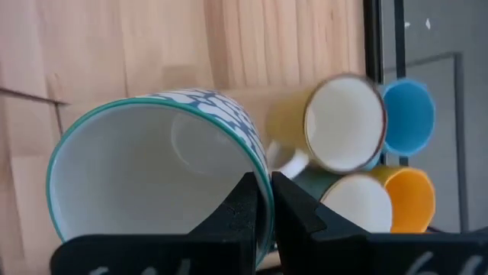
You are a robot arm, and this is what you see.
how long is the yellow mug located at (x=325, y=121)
I'd say 0.144 m.
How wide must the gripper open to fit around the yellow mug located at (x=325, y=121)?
The yellow mug located at (x=325, y=121): about 0.084 m.
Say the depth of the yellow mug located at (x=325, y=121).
Roughly 0.230 m from the viewpoint.
